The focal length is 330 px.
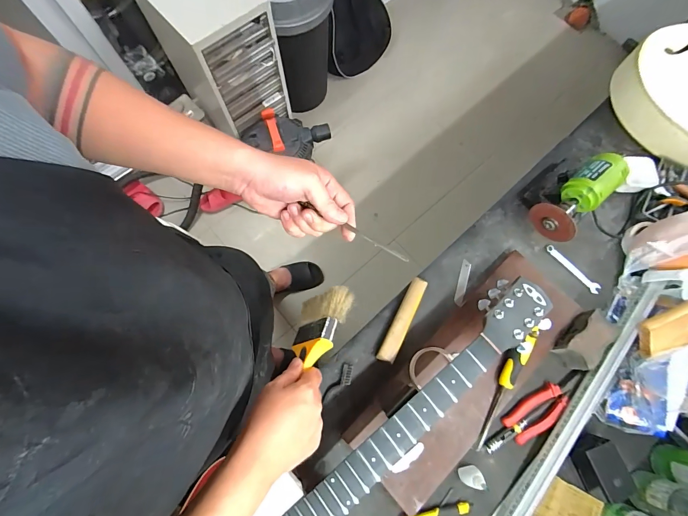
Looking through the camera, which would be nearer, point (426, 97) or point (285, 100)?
point (285, 100)

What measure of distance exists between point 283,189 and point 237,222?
123.8 cm

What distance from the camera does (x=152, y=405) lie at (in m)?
0.203

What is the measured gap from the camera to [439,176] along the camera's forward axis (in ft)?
5.354

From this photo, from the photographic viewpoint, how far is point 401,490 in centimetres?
57.7

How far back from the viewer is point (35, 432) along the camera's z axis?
132 millimetres

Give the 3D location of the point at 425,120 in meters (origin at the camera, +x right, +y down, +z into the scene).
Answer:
(0.427, -0.719, 1.738)

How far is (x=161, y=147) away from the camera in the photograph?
14.59 inches

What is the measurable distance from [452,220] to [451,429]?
1.247 meters

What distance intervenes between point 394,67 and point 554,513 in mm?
1957

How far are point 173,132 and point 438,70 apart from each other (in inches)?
75.46

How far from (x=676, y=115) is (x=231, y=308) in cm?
100.2

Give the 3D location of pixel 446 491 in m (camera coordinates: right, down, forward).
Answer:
(0.181, 0.414, 0.587)

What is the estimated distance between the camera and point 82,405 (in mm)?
152

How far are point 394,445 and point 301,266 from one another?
3.363 ft

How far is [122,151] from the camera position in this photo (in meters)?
0.367

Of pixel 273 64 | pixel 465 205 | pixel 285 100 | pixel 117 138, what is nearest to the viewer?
pixel 117 138

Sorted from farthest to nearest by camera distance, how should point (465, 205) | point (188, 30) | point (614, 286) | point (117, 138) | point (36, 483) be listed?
point (465, 205) → point (188, 30) → point (614, 286) → point (117, 138) → point (36, 483)

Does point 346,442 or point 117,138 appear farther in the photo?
point 346,442

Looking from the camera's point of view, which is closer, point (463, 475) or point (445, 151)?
point (463, 475)

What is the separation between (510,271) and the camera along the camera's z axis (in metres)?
0.684

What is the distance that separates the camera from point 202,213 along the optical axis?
1.536m

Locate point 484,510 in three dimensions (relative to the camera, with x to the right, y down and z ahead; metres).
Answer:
(0.243, 0.435, 0.572)
